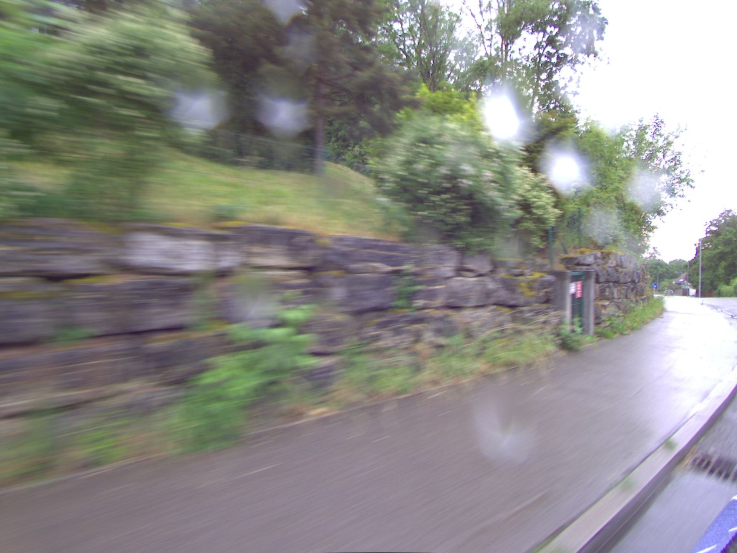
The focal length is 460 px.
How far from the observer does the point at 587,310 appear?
29.5 ft

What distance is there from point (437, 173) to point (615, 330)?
6.25 meters

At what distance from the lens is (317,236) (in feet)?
15.9

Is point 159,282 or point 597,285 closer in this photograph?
point 159,282

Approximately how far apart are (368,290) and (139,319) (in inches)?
94.6

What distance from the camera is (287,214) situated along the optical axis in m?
5.19

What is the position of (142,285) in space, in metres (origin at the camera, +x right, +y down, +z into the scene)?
(-1.78, 0.07, 3.66)

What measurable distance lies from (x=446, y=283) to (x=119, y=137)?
416 cm

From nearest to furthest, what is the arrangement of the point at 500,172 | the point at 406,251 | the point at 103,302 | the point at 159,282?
1. the point at 103,302
2. the point at 159,282
3. the point at 406,251
4. the point at 500,172

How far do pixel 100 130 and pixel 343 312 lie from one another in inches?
113

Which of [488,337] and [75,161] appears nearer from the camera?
[75,161]

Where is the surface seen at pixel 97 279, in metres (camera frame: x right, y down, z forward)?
(-2.04, 0.02, 3.50)

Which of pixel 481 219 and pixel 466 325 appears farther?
pixel 481 219

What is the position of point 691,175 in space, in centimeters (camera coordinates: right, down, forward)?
(1155, -348, 1599)

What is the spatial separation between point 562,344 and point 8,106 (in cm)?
783

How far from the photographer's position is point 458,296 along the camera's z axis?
6.35 meters

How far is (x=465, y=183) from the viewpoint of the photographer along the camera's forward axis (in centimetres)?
603

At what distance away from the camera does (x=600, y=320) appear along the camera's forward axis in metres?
9.60

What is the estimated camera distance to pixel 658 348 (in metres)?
8.23

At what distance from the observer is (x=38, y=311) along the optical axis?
3.20 metres

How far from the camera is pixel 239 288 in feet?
13.7

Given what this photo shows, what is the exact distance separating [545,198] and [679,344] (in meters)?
3.94

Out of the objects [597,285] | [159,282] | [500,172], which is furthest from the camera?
[597,285]
